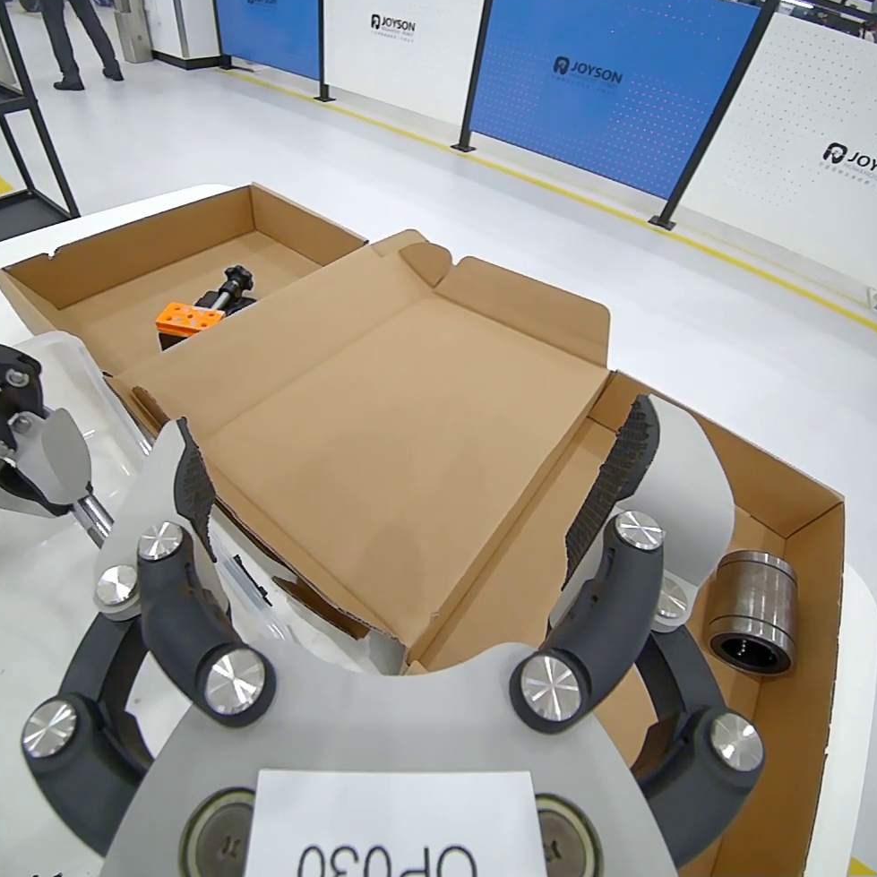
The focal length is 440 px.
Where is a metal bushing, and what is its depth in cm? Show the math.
Position in the image: (754, 612)
Endpoints: (745, 672), (761, 550)
Apparent size = √((761 − 745)² + (672 − 550)²) = 123 px
True size ≈ 8.4 cm
Distance = focal length × true size ÷ apparent size = 440 × 8.4 ÷ 123 = 30.0 cm
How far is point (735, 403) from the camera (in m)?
1.487
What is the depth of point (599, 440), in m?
0.417
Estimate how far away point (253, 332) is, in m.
0.382
